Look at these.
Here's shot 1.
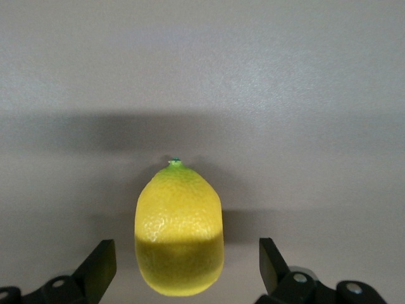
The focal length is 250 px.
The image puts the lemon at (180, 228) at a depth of 13.4 cm.
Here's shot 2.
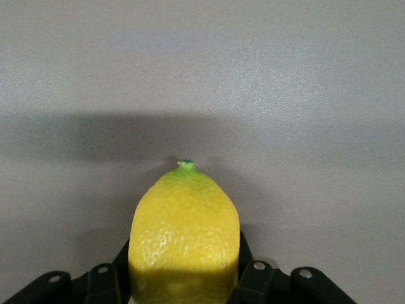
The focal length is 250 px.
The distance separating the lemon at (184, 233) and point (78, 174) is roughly 8.9 cm.
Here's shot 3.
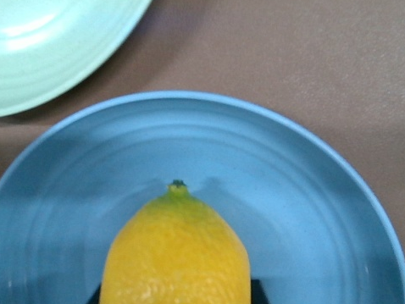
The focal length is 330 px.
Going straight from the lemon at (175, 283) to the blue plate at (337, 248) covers 7.8 cm.
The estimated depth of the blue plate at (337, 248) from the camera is 14.1 cm.
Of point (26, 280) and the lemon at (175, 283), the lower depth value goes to the lemon at (175, 283).
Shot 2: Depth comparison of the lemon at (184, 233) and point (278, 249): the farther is point (278, 249).
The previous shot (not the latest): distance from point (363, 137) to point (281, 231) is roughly 7.8 cm
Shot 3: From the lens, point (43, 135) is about 13.7 cm away.
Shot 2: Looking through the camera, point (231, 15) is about 13.9 cm away.
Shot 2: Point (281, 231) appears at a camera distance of 15.9 cm.
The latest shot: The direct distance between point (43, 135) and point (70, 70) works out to 2.9 cm.
